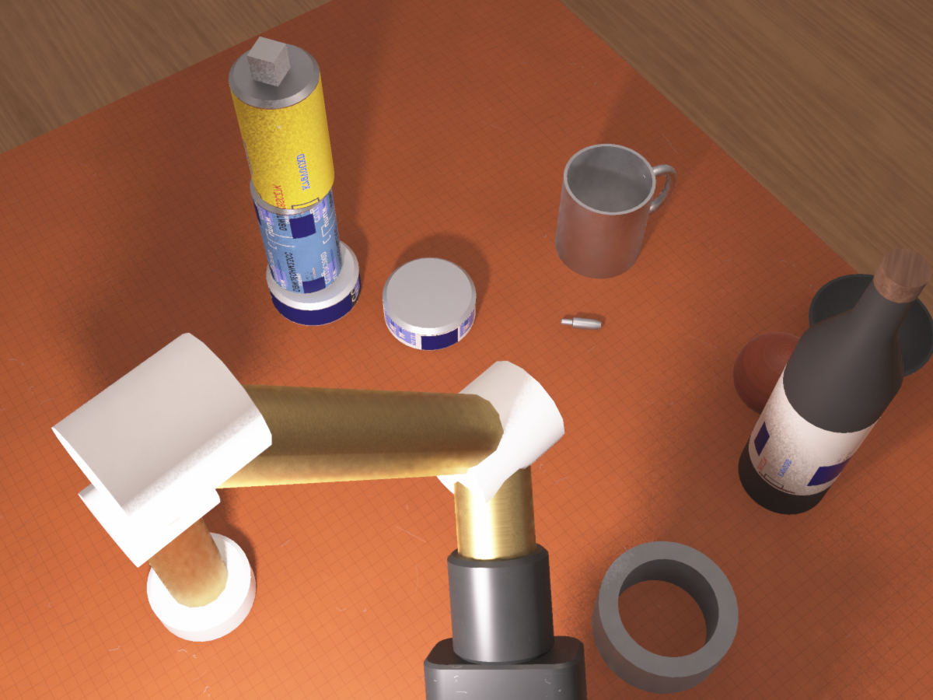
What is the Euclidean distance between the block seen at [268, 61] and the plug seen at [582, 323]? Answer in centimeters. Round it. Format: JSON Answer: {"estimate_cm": 38}
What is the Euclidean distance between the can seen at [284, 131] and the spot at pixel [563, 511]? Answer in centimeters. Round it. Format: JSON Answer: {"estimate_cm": 38}
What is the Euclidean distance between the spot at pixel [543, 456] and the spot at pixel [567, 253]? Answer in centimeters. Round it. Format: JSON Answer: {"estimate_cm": 20}
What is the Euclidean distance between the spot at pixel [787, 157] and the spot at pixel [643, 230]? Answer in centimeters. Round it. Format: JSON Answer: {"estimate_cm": 124}
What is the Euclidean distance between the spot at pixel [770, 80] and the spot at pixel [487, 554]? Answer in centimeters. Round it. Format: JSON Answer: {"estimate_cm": 184}
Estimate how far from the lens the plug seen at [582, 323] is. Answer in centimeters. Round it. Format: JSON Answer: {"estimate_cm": 100}
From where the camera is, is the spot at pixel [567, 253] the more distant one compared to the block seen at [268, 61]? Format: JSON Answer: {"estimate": true}
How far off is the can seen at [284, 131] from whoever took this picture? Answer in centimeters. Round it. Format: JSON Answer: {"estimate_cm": 80}
